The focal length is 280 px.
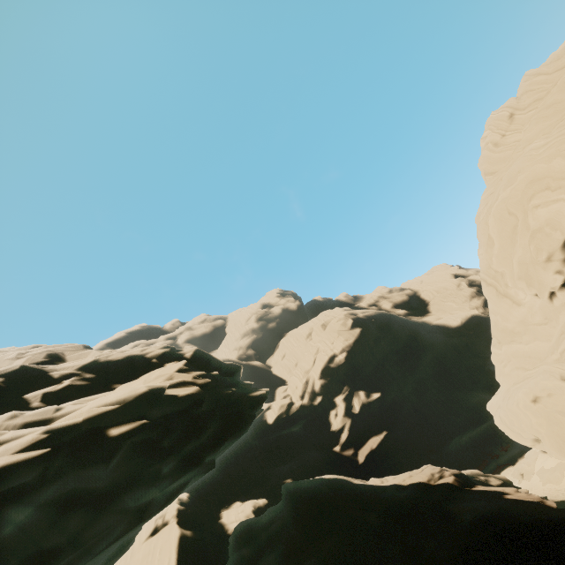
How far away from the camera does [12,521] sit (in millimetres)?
7117

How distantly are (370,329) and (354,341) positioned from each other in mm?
7565

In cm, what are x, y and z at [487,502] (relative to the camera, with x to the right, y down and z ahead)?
(1007, 1081, 1386)

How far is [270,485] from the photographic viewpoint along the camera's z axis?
3997cm

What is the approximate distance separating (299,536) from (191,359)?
1194 cm

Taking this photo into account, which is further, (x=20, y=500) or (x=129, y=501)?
(x=129, y=501)

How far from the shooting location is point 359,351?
189 feet

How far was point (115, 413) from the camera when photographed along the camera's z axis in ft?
27.8

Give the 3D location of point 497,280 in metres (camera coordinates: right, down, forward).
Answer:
(23.35, -0.24, 30.69)

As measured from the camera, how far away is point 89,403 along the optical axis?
29.2ft

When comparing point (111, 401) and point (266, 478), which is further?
point (266, 478)

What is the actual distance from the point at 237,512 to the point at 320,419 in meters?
22.0

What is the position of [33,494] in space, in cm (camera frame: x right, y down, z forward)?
(-616, 524, 698)

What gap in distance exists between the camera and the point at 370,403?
167 feet

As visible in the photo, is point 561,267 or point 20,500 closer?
point 20,500

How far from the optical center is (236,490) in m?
40.8

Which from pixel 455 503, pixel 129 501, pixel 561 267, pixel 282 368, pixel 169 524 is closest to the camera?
pixel 129 501

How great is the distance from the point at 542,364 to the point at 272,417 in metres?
40.0

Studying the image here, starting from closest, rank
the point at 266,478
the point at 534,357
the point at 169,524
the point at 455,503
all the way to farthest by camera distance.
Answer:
the point at 455,503 → the point at 534,357 → the point at 169,524 → the point at 266,478

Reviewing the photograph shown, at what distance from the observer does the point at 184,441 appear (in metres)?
9.09

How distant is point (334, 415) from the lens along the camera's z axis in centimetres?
5141

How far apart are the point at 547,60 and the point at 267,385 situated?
223ft

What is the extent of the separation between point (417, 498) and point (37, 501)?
1746cm
